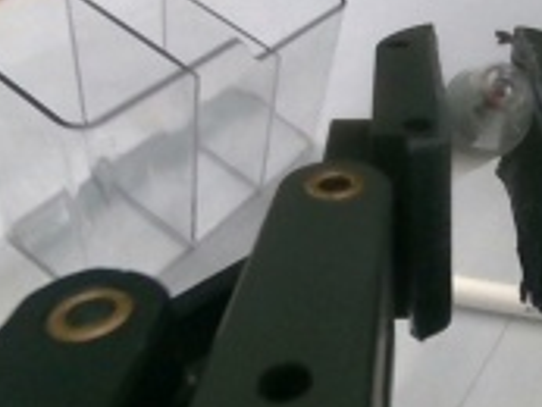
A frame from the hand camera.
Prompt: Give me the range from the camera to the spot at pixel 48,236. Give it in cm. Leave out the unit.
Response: 26.0

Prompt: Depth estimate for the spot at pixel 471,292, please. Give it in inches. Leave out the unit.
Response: 10.9

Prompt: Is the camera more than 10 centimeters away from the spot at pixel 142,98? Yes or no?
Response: yes

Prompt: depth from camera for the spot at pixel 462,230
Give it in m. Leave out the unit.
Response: 0.309

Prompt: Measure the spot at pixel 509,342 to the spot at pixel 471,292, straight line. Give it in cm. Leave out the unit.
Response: 2.6

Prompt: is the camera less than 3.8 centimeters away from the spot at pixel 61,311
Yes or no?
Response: no

